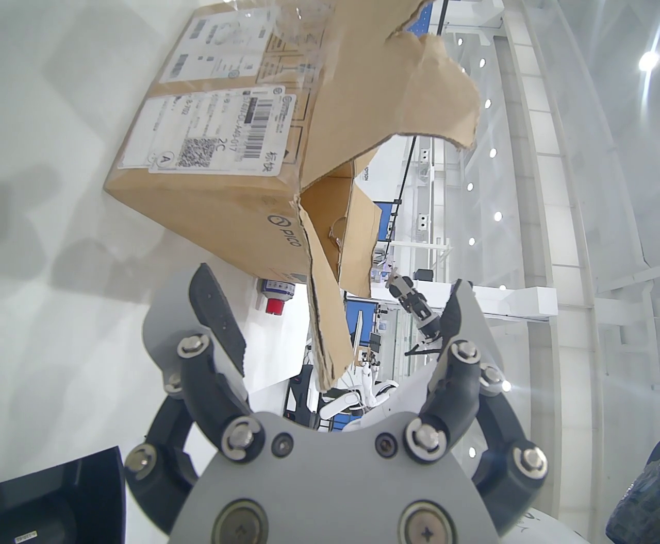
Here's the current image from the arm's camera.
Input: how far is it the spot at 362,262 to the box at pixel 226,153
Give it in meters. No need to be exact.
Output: approx. 0.39 m
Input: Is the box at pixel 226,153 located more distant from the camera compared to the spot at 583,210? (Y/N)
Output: N
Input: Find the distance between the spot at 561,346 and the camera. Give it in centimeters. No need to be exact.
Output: approx. 427 cm
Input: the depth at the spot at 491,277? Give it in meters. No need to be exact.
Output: approx. 5.73 m
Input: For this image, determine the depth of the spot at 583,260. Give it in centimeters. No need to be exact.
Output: approx. 440 cm
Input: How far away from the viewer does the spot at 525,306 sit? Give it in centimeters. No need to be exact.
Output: approx. 474 cm
